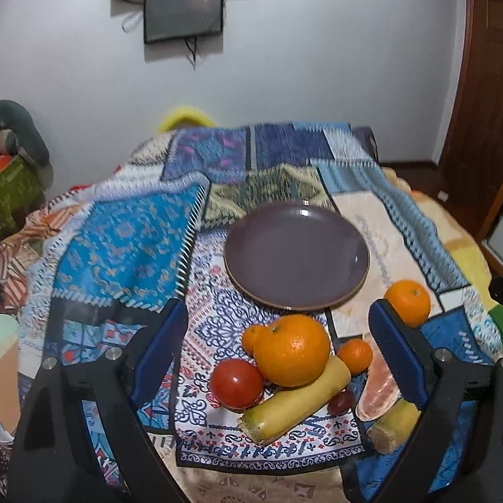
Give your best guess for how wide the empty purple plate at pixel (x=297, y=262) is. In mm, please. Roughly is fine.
192
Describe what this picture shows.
A two-jawed gripper reaches toward assorted fruit and vegetables and a round dark plate on a patchwork cloth in a room.
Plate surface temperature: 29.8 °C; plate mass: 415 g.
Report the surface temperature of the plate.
The plate's surface temperature is 29.8 °C.
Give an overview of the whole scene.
A colourful patchwork cover is spread across a surface in a room with pale walls, with a round, empty dark plate resting on it. In front of the plate are orange fruits, a red tomato-like item and yellowish elongated pieces. The dark jaws of a gripper with blue inner pads frame the produce from both sides.
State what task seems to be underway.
The gripper seems to be about to pick up some of the produce, perhaps to put it on the plate.
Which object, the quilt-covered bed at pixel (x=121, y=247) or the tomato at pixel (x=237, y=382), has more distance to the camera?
quilt-covered bed
